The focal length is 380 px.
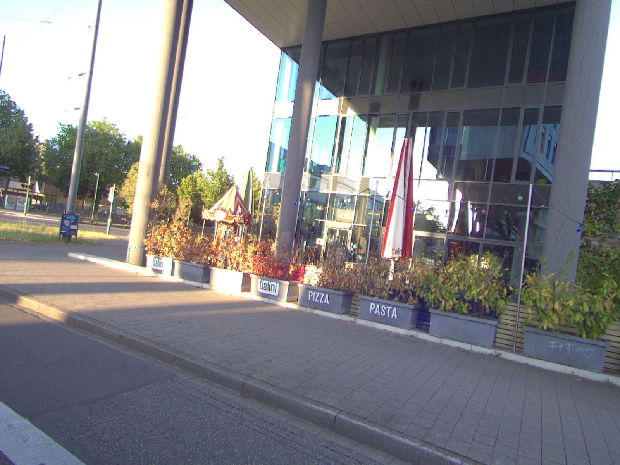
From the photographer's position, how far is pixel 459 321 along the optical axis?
5.93m

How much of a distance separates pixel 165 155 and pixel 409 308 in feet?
35.4

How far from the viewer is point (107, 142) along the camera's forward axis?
71.3 metres

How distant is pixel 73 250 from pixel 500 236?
15.7 metres

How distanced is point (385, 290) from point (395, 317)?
0.75m

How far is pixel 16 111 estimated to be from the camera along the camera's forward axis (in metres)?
58.1

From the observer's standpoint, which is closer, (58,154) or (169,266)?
(169,266)

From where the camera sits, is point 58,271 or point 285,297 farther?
point 58,271

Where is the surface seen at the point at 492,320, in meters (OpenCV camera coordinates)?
(2.95, 1.38, 6.06)

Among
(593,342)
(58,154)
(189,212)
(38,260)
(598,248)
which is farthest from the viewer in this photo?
(58,154)

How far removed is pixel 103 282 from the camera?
8.19 metres

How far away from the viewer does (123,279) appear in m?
8.97

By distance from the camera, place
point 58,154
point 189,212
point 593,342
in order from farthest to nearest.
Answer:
point 58,154 → point 189,212 → point 593,342

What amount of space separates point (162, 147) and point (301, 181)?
4.35 metres

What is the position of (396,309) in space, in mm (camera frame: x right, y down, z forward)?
(1486, 1263, 6490)

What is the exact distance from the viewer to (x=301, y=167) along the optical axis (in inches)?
473

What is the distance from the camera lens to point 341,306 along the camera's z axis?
7080mm

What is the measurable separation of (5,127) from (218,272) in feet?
212

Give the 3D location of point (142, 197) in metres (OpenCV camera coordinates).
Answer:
(-5.02, -1.01, 11.65)

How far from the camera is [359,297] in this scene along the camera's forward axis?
692 centimetres

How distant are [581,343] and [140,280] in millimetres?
8672

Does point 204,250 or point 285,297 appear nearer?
point 285,297

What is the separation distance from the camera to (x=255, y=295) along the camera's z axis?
8.21 metres
